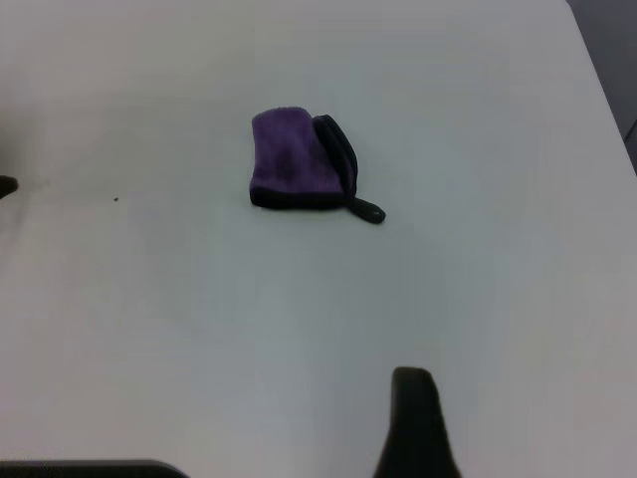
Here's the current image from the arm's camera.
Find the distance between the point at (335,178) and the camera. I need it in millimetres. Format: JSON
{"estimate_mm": 570}
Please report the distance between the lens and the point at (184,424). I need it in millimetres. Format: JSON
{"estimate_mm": 466}
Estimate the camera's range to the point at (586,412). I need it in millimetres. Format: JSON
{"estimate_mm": 474}
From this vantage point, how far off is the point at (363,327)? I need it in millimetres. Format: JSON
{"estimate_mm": 511}
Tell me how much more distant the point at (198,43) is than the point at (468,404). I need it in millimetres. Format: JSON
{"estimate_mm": 230}
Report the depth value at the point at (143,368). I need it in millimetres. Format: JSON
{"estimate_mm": 490}
